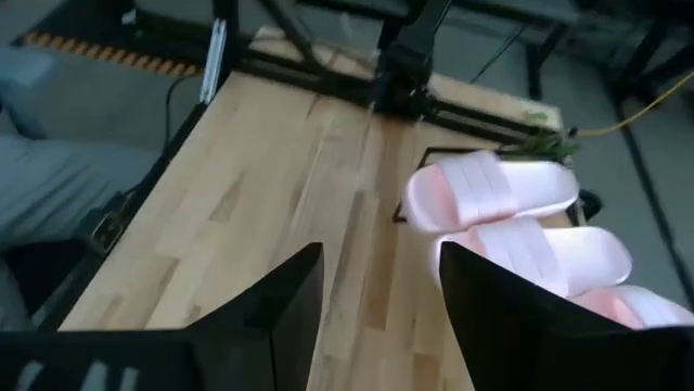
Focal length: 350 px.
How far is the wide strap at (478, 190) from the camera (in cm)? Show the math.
Real span: about 8.9 cm
Endpoints: (464, 154), (491, 220)
Span in pixels = sqrt((491 - 464)^2 + (220 - 154)^2) = 71 px
Distance = focal length * real span / span in pixels = 350 * 8.9 / 71 = 43.9 cm
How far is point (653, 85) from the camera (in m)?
2.662
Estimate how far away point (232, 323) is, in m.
0.060
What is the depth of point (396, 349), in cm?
48.8
